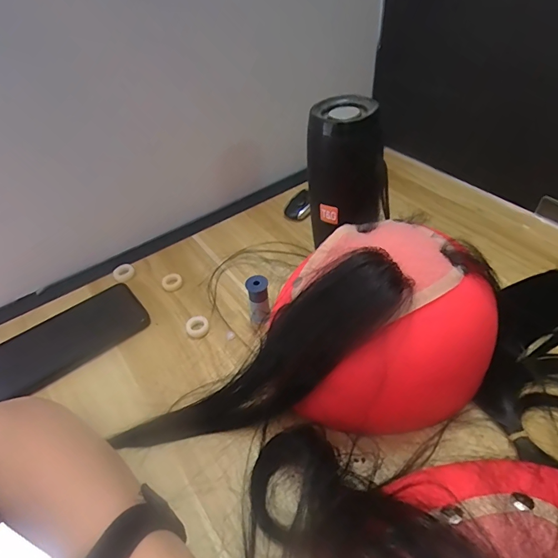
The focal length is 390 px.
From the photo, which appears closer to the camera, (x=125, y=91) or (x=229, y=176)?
(x=125, y=91)

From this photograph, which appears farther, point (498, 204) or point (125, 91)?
point (498, 204)

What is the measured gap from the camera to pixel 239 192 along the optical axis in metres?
0.57

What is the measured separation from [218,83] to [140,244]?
0.736 feet

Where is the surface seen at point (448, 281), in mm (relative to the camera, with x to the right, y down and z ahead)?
(119, 2, 273)

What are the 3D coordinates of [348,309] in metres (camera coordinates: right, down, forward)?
(0.047, 0.021, 0.260)

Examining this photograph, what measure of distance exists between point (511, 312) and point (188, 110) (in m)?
0.37

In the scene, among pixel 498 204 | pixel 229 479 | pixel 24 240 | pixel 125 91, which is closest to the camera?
pixel 125 91

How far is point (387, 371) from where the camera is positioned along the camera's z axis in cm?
25.9

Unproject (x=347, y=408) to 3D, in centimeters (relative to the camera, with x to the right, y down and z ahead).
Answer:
(4.8, 9.1, 27.3)

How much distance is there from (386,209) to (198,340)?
0.744ft

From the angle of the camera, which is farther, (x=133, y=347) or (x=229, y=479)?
(x=133, y=347)

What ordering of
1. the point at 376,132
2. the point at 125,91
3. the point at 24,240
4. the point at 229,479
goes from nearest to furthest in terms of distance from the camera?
the point at 125,91 < the point at 229,479 < the point at 376,132 < the point at 24,240

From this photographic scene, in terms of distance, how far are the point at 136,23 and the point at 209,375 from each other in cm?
27.9

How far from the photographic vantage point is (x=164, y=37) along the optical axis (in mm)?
274

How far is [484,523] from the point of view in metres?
0.17

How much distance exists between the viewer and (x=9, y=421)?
274mm

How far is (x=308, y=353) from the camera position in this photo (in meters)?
0.27

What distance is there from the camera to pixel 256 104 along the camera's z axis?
18.59 inches

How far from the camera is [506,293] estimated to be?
0.40m

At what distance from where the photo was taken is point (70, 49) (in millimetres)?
159

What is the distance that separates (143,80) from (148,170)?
0.403 ft

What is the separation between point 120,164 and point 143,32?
0.395ft
